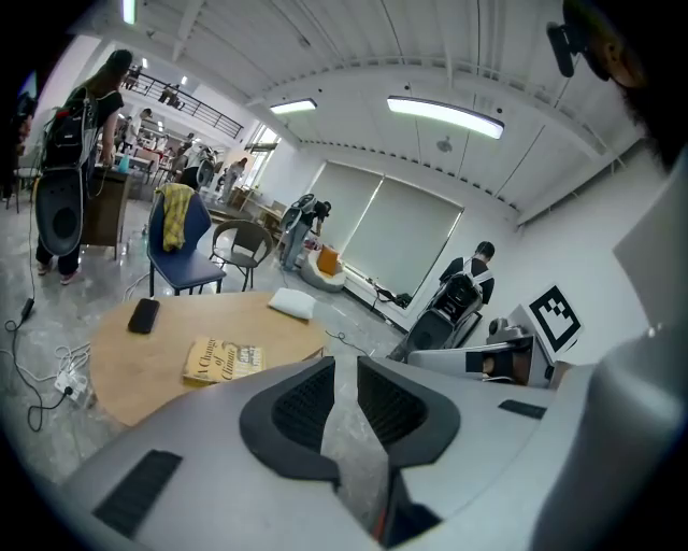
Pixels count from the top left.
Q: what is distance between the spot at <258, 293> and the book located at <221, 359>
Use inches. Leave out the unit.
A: 20.7
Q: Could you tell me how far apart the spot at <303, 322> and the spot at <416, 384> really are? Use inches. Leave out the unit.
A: 33.7
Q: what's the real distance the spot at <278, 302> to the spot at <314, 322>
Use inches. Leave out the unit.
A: 9.1
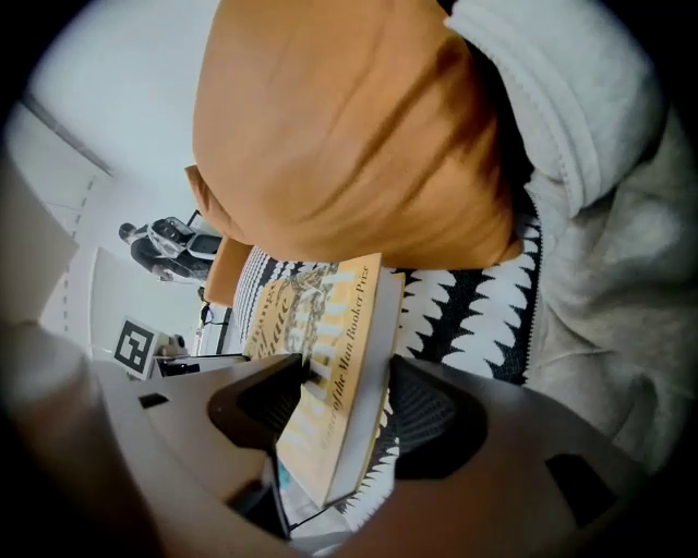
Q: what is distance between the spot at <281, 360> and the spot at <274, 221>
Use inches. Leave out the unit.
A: 7.5
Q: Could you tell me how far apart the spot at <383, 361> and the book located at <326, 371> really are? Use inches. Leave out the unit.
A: 1.3
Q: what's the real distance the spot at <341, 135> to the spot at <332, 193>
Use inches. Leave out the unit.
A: 1.8
